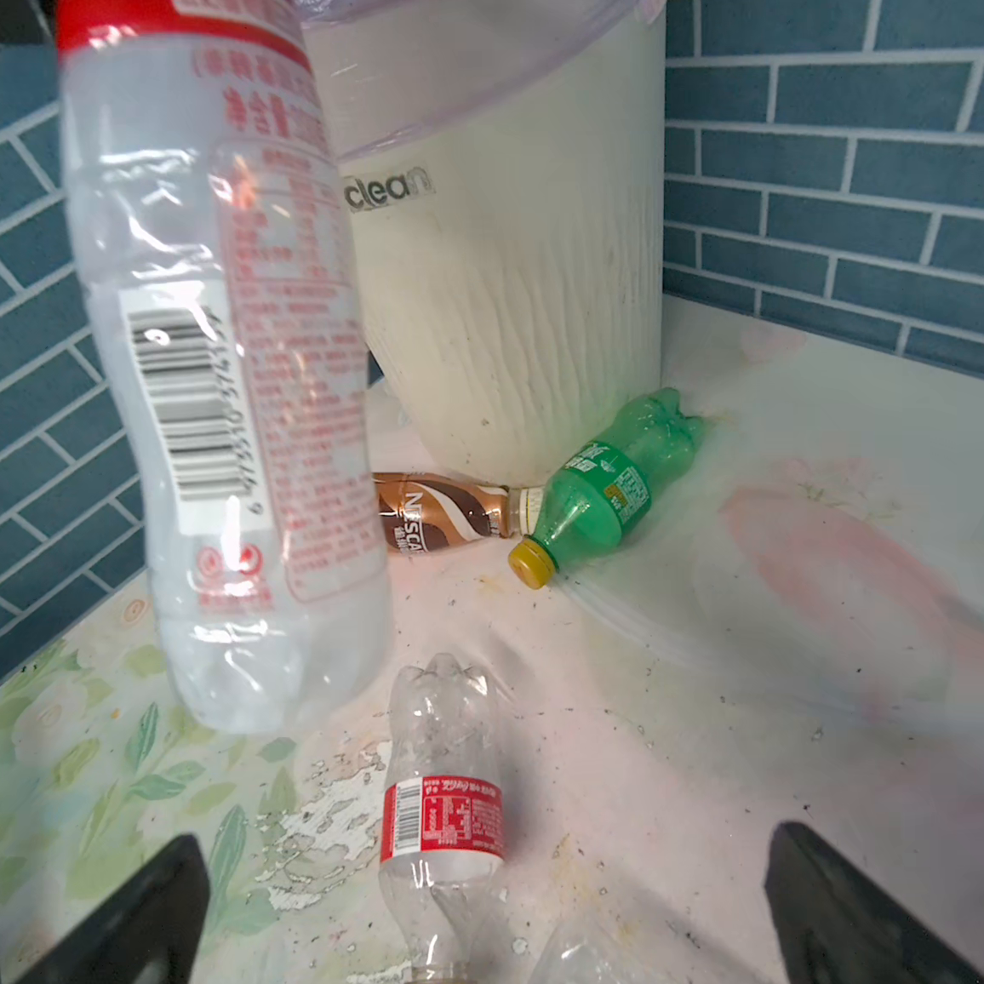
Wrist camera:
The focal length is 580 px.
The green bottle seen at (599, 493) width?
5.8 centimeters

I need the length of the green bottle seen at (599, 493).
15.7 centimeters

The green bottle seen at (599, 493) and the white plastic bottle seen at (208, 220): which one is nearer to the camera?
the white plastic bottle

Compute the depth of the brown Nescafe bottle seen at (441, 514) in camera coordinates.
41.7 centimeters

